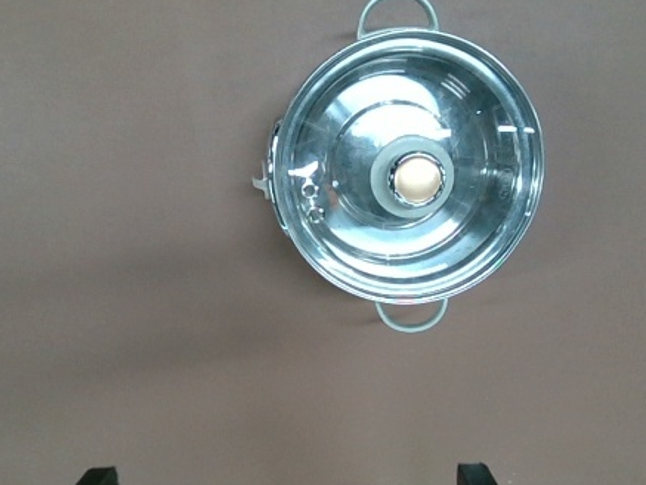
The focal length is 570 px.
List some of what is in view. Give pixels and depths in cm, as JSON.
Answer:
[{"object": "lidded pot", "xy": [407, 182], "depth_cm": 46.2}]

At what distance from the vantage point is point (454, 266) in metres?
0.55

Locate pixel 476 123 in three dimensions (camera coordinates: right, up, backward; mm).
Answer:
(148, 114, -552)

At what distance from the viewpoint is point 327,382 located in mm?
685

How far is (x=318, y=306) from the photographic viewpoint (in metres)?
0.67

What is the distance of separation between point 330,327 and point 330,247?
0.15 metres

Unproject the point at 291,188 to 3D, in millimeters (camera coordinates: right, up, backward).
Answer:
(-29, 50, -534)

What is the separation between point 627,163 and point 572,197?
0.227ft

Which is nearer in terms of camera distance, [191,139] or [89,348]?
[191,139]

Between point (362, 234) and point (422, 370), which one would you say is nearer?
point (362, 234)

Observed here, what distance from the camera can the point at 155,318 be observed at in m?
0.67

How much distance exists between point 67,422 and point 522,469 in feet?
1.88

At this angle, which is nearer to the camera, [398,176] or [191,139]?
[398,176]

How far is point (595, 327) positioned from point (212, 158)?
0.49 metres

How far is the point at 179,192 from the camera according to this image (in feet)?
2.10

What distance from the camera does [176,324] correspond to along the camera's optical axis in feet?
2.20

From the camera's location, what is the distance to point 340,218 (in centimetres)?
57.8

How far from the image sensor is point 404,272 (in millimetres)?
557
